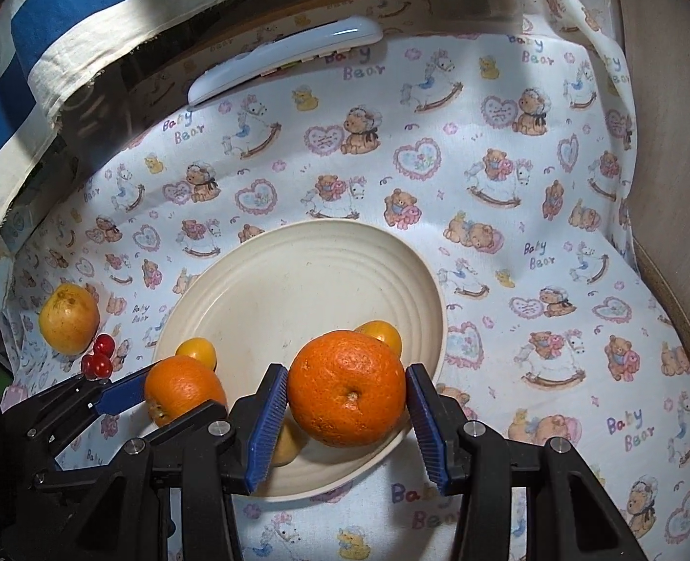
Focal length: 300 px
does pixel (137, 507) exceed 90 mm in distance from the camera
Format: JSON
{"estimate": false}
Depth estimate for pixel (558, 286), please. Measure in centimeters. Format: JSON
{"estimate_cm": 19.6}
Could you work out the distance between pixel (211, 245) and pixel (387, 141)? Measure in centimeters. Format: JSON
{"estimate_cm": 18.0}
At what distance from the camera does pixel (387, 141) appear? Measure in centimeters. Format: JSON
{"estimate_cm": 20.1}
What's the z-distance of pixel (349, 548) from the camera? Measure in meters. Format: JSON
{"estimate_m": 0.099}
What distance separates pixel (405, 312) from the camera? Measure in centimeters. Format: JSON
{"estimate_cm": 17.6}
